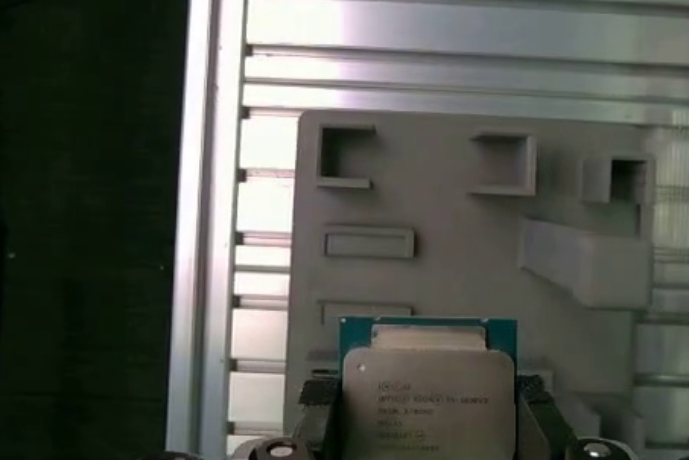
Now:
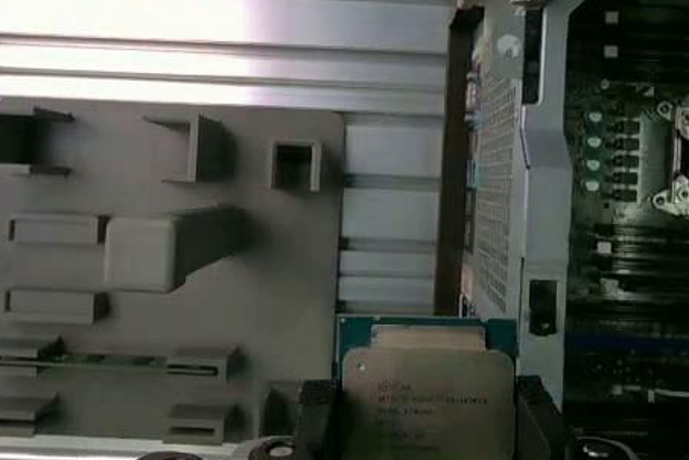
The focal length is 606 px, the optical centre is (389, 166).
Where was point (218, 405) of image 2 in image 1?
hidden
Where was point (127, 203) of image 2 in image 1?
[433, 216]
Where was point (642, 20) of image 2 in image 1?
out of view
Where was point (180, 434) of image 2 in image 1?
hidden
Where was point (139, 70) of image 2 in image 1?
[438, 83]
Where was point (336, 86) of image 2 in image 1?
[632, 100]
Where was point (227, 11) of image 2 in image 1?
[525, 25]
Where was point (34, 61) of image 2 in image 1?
[333, 74]
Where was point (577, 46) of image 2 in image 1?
out of view
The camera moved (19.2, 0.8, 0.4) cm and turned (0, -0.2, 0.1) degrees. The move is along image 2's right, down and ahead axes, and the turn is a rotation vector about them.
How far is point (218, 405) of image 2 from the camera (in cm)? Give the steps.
Same point in image 1: hidden, so can't triangulate
Estimated depth ≈ 37.2 cm
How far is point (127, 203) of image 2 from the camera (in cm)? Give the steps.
Same point in image 1: (433, 216)
Lens distortion: small
With the camera's turn undone = (433, 216) rotated by (0, 0.2, -0.1) degrees = (435, 216)
Shift in x = 435 - 127 = 308 px
Pixels from centre = 435 - 389 = 46 px
Depth = (focal length × move right - pixels from centre × move ahead) / shift = (606 × 19.2 - 46 × 0.4) / 308 = (11635.2 - 18.4) / 308 = 11616.8 / 308 = 37.7 cm
